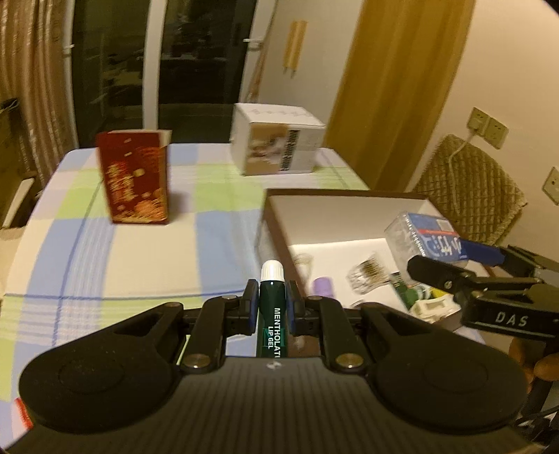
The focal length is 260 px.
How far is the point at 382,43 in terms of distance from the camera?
1.936 feet

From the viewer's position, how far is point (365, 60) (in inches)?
24.55

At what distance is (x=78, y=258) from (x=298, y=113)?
1.856 ft

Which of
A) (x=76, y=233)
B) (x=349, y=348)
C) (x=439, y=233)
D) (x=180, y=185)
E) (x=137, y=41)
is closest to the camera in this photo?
(x=349, y=348)

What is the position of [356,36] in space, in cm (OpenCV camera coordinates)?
(23.3, -52.6, 56.7)

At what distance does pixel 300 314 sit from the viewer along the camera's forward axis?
9.9 centimetres

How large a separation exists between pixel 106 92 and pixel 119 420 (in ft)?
6.255

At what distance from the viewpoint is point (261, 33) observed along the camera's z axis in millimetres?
1247

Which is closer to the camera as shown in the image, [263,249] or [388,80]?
[263,249]

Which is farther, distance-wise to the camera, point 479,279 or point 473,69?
point 473,69

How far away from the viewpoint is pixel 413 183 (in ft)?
3.316

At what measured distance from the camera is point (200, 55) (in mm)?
1326

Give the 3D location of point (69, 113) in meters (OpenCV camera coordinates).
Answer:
(-1.342, -0.722, 1.202)

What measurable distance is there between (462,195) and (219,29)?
5.101 feet

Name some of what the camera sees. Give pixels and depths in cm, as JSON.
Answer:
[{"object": "box", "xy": [280, 224], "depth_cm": 30.9}, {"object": "red carton", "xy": [136, 178], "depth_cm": 35.3}, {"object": "dark green lip gel tube", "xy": [273, 314], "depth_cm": 12.3}, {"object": "table", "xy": [147, 265], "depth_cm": 35.8}]

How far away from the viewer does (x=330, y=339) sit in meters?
0.071

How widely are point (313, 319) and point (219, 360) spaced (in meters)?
0.047

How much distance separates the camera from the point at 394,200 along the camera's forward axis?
440mm
